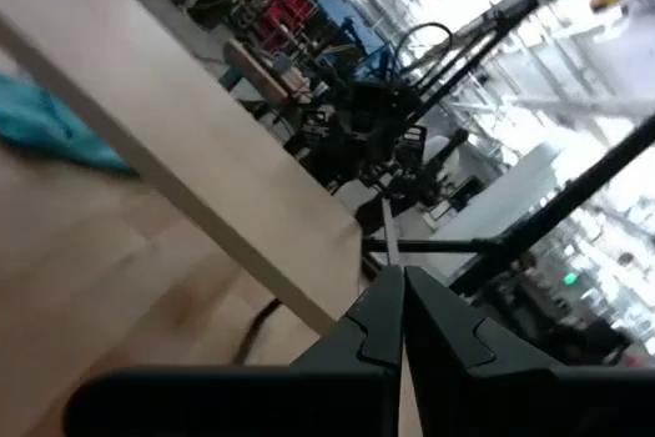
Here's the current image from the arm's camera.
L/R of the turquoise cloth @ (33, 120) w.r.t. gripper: left
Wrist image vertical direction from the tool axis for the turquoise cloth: up
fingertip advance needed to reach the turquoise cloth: 248 mm
